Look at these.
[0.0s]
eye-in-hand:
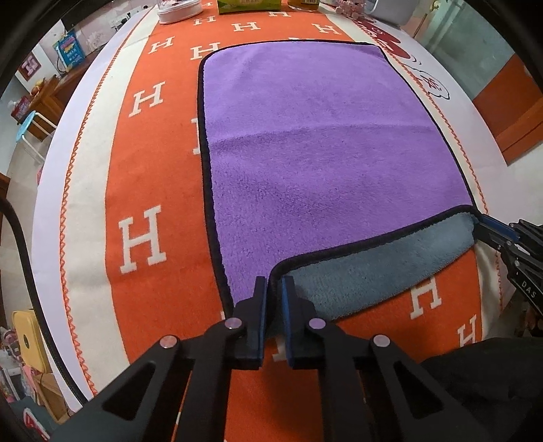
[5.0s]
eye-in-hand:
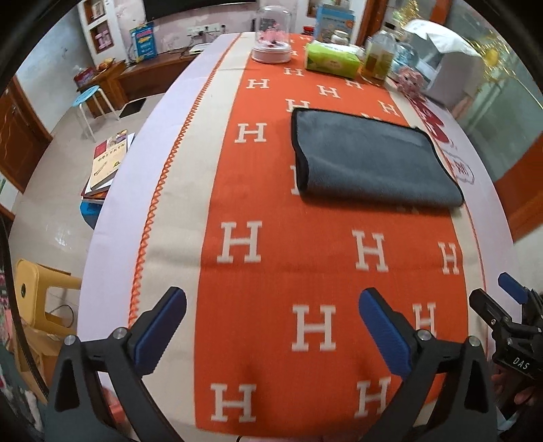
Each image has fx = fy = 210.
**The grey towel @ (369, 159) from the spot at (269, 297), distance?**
Approx. 236 mm

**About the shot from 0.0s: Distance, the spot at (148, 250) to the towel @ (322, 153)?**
Approx. 165 mm

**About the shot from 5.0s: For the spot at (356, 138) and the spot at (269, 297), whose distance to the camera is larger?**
The spot at (356, 138)

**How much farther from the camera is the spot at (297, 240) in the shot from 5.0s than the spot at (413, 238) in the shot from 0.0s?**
81 mm

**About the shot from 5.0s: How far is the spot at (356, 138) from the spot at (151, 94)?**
Approx. 2288 mm

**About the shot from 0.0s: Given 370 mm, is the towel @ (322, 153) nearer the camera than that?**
Yes

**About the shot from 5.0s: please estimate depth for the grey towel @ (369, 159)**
Approx. 272 mm

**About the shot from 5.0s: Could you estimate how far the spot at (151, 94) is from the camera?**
Approx. 1591 mm

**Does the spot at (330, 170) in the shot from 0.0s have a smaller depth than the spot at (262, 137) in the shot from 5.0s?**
Yes

